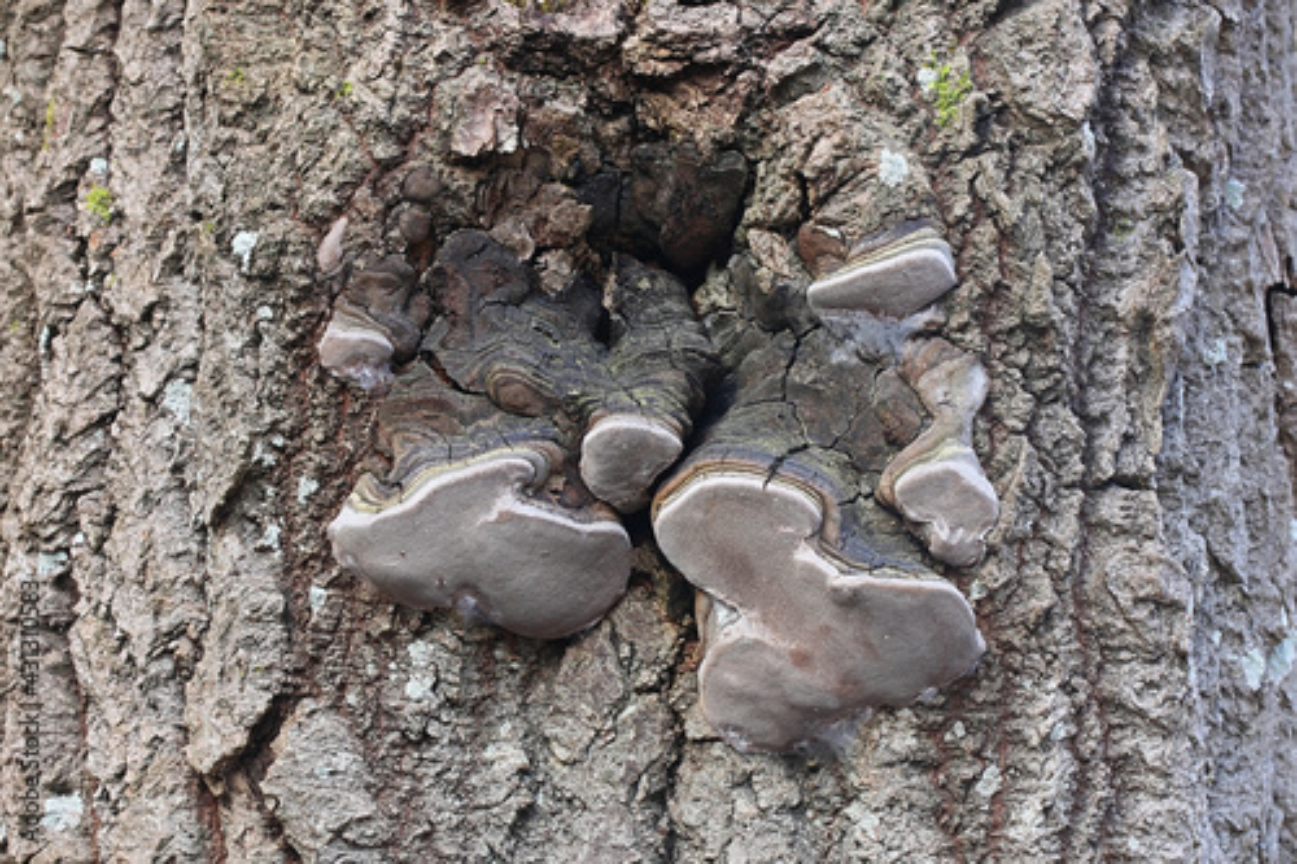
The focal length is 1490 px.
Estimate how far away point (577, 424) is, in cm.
48.7
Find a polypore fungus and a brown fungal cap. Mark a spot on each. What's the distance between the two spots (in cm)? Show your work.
Polypore fungus: pixel (507, 426), depth ≈ 48.7 cm
Brown fungal cap: pixel (802, 613), depth ≈ 46.0 cm
Gap across the image ≈ 11.0 cm
Depth gap = 48.7 - 46.0 = 2.7 cm
Distance = sqrt(gap across the image^2 + depth gap^2) = sqrt(11.0^2 + 2.7^2) = 11.3 cm
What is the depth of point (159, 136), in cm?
54.8
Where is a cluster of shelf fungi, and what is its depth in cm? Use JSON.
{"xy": [683, 450], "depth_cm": 48.2}
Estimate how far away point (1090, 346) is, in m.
0.496
